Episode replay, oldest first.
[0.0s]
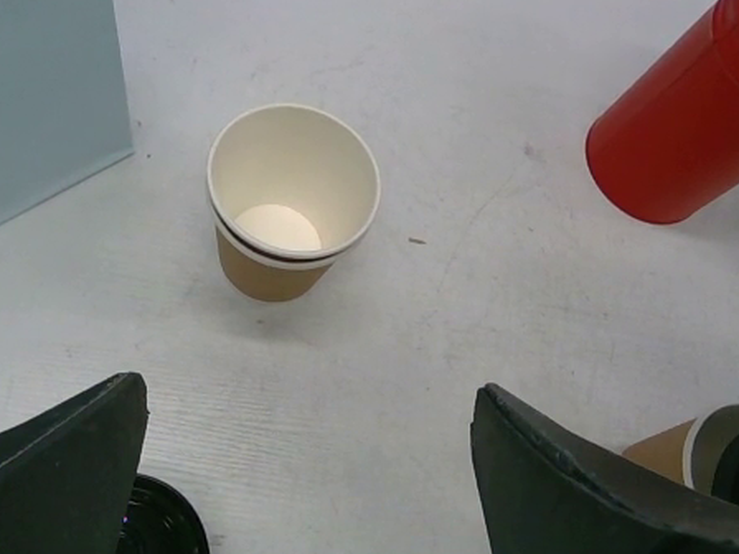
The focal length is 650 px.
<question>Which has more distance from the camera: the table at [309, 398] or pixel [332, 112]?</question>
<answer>Pixel [332, 112].</answer>
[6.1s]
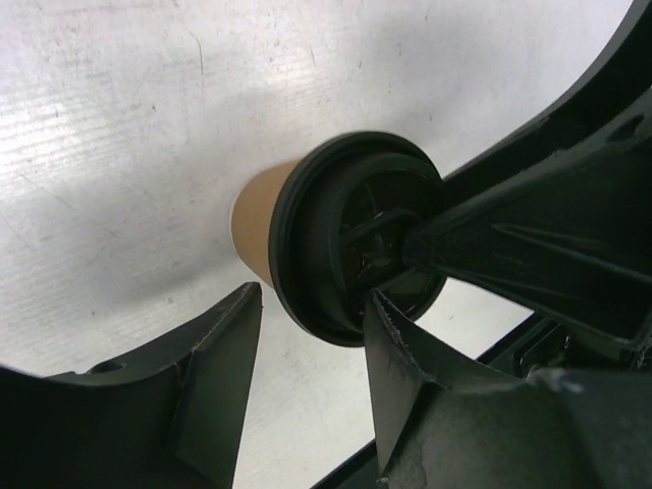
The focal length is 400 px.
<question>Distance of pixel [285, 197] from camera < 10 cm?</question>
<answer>No.</answer>
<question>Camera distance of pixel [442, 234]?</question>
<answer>14.7 cm.</answer>
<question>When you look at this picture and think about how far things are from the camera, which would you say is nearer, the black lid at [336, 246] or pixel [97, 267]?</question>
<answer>The black lid at [336, 246].</answer>
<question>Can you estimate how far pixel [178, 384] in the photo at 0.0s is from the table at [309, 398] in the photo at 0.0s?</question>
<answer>7.8 cm.</answer>
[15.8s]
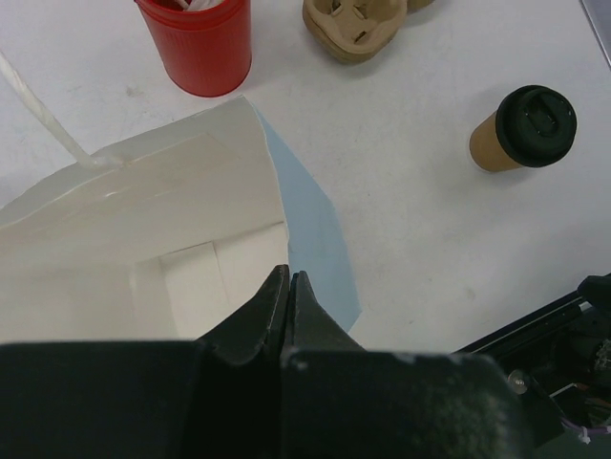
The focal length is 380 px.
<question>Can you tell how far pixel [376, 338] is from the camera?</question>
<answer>45.2 cm.</answer>
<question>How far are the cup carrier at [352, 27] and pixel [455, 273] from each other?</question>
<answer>33.1 cm.</answer>
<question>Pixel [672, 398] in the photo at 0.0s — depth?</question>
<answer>46.0 cm.</answer>
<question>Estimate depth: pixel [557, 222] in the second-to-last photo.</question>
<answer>12.9 cm.</answer>
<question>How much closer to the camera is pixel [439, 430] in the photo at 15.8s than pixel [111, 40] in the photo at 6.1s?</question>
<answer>15.5 cm.</answer>
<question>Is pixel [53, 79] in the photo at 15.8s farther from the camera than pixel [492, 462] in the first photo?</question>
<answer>Yes.</answer>
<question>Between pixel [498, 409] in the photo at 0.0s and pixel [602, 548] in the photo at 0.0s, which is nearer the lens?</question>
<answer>Pixel [602, 548] in the photo at 0.0s.</answer>
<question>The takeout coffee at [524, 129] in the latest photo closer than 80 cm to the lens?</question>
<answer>Yes.</answer>
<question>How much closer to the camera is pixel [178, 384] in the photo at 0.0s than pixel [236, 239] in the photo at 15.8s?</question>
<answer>6.2 cm.</answer>
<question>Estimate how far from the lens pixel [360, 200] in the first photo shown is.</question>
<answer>35.1 cm.</answer>
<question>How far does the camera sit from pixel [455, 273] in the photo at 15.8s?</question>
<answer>47.1 cm.</answer>
